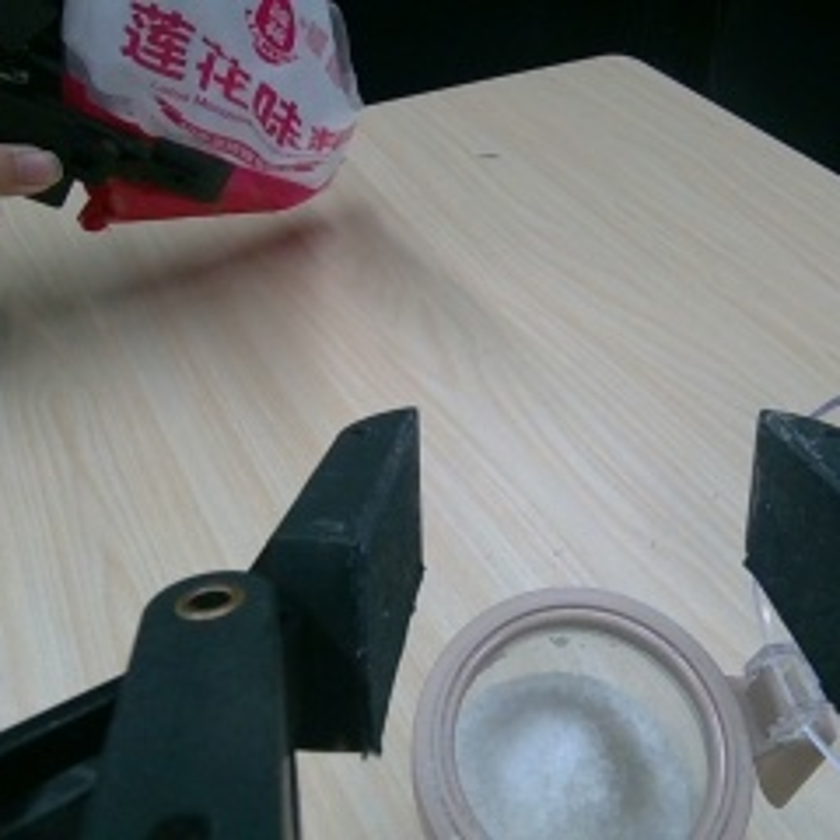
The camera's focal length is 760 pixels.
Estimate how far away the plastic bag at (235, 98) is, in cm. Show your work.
Physical size ≈ 12.0 cm
Edge pixels: (91, 114), (356, 85)
Size in pixels = √((356 - 91)² + (114 - 85)²) = 267 px
Depth = focal length · physical size / size in pixels = 760 · 12.0 / 267 = 34.2 cm
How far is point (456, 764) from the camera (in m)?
0.17
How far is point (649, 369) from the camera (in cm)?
40.2
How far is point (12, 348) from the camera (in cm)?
37.8
